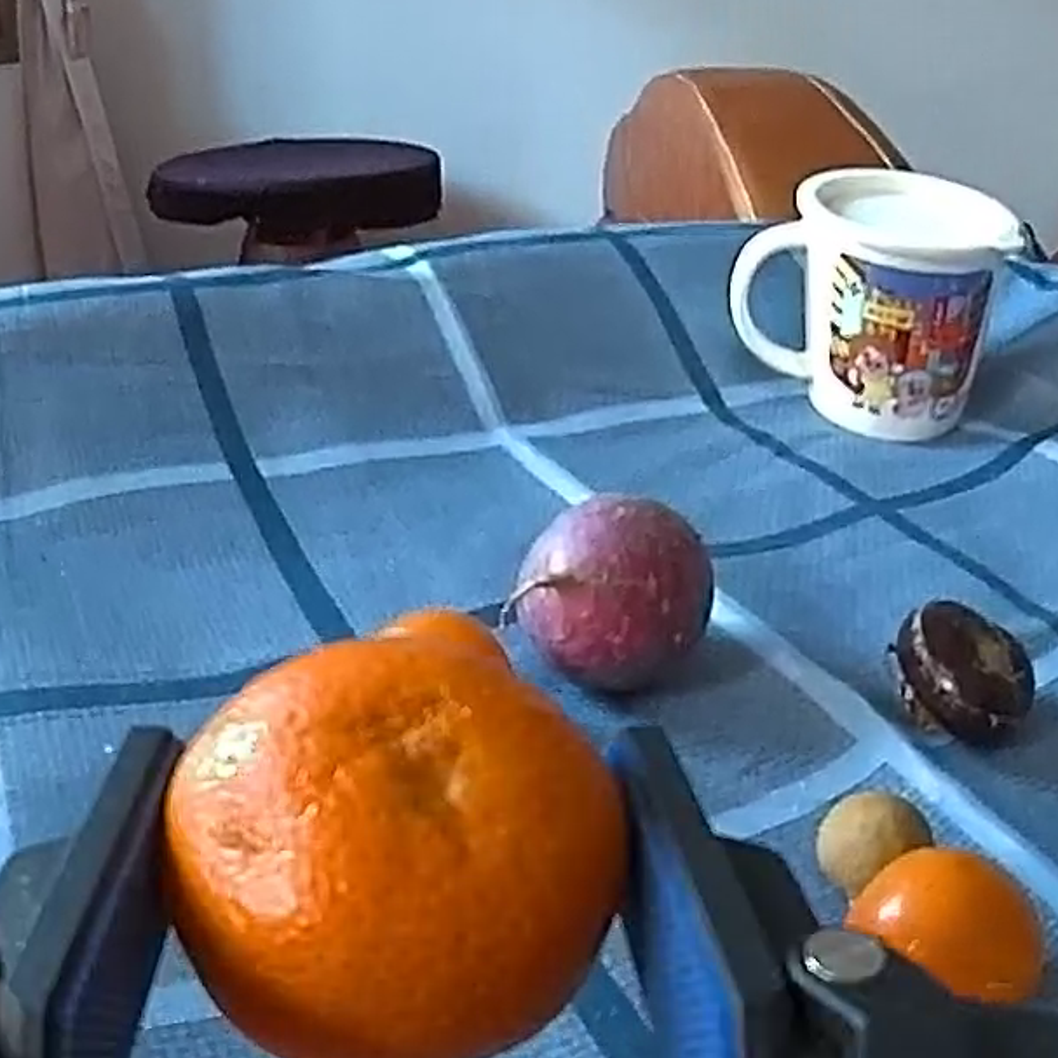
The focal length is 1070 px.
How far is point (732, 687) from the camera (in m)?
0.270
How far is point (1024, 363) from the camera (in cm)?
43.2
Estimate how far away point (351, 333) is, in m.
0.427
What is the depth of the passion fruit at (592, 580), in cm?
27.4
